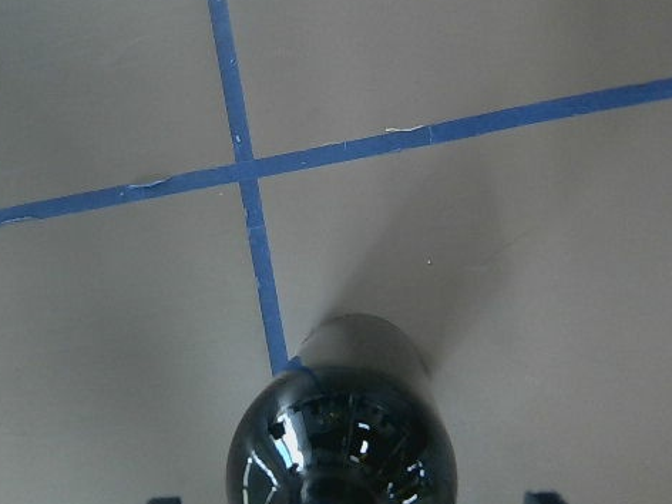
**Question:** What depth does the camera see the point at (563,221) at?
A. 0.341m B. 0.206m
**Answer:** A.

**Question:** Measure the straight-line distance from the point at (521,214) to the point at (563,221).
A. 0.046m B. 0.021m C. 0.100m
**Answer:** B.

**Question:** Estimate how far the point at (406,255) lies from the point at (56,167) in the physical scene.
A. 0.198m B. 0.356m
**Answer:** A.

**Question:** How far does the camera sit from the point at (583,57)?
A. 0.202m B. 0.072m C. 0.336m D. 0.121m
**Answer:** C.

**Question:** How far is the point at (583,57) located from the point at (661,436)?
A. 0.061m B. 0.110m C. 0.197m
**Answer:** C.

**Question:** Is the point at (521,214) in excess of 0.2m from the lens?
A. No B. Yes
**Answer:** B.

